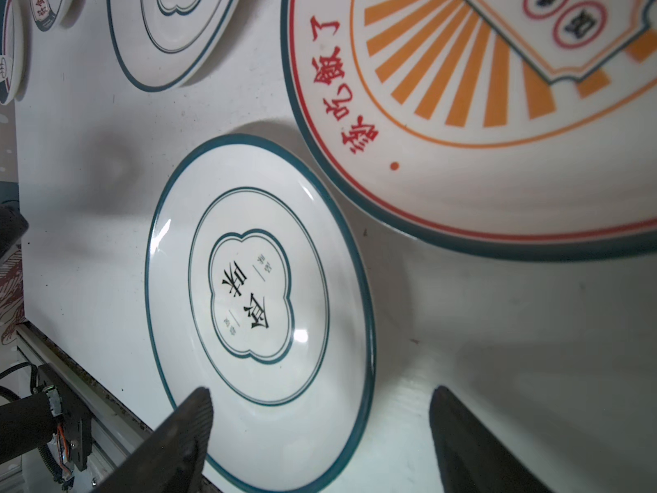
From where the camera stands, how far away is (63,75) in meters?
0.331

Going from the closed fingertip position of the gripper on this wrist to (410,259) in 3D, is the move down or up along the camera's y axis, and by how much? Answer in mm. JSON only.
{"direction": "up", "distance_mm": 44}

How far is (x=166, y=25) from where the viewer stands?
19.4cm

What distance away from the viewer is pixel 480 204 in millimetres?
91

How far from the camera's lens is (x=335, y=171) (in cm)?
11.1

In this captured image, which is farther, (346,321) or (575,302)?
(346,321)

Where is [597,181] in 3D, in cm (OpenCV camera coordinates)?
(7.2, -1.6, 7.6)

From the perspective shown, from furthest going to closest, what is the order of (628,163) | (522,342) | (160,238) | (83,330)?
(83,330), (160,238), (522,342), (628,163)

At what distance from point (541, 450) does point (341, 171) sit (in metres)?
0.114

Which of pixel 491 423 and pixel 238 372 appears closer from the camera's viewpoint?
pixel 491 423

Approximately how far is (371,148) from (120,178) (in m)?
0.263

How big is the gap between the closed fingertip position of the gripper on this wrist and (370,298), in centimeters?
3.7

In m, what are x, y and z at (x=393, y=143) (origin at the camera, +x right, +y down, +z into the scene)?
(0.025, -0.037, 0.107)

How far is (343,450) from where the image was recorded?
0.377ft

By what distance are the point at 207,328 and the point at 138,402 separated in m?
0.150

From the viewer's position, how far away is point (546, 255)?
0.251 feet

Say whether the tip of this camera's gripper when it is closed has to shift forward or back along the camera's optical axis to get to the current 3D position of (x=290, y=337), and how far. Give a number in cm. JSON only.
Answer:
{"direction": "forward", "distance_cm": 4.9}

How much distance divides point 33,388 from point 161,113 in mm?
496

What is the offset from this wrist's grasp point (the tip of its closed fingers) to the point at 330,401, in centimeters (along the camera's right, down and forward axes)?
(0.4, 1.7, 3.3)

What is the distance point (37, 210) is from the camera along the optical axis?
1.385ft

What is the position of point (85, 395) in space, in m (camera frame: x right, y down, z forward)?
(-0.302, 0.173, 0.338)

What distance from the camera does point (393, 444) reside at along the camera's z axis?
0.401ft

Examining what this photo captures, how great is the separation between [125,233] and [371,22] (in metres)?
0.267

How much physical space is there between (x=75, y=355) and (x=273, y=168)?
40.9 cm

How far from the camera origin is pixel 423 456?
4.54 inches

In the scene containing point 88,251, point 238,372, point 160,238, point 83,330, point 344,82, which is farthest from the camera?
point 83,330

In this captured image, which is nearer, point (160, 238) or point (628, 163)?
point (628, 163)
